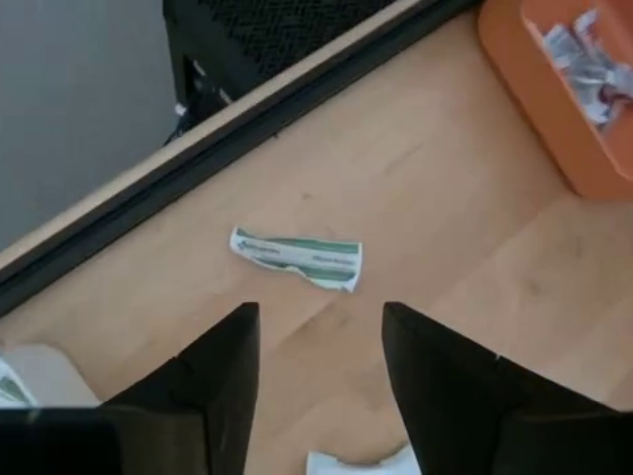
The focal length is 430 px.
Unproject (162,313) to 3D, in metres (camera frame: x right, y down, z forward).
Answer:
(-0.094, 0.047, 0.254)

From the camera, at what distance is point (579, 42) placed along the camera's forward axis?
1.129ft

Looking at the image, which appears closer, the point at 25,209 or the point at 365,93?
the point at 365,93

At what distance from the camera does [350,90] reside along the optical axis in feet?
0.984

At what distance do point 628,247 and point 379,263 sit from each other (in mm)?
206

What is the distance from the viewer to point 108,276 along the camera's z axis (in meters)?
0.248

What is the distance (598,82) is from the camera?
0.337 metres

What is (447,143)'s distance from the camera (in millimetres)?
316

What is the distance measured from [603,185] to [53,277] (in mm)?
362

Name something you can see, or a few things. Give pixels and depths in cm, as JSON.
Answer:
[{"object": "wrapped strip", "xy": [297, 257], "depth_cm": 27.6}]

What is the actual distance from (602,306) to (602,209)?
0.075 m

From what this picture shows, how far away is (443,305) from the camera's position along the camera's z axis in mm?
304

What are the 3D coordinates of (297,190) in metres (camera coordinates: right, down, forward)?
(-0.013, -0.031, 0.284)

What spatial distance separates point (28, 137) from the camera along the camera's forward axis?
0.981 meters

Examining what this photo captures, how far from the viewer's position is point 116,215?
241 mm

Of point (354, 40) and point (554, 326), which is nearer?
point (354, 40)

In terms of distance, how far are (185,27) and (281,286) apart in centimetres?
44.6

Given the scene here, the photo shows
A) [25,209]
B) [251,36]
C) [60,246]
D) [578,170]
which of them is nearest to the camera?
[60,246]
